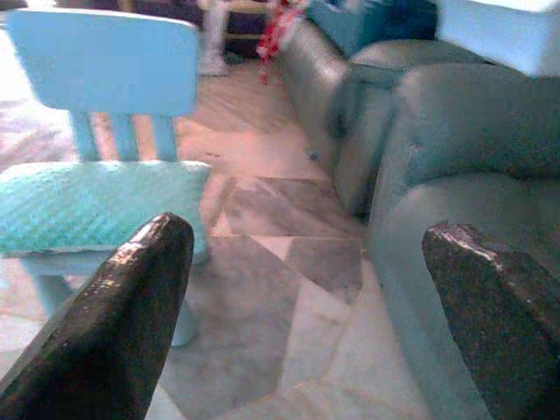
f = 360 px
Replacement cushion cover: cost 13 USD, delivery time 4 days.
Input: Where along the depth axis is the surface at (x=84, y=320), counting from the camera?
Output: Depth: 5.8 centimetres.
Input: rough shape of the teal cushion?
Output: Roughly rectangular.
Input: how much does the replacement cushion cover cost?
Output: The replacement cushion cover costs 13 USD.
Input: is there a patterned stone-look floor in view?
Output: Yes, there is.
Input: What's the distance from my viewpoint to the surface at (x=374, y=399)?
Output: Close to 82.5 centimetres.
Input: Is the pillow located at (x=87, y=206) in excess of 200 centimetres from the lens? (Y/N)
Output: N
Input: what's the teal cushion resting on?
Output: It's on the seat of the light blue chair.
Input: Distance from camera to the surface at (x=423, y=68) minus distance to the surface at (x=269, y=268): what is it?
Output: Estimated -31.5 centimetres.
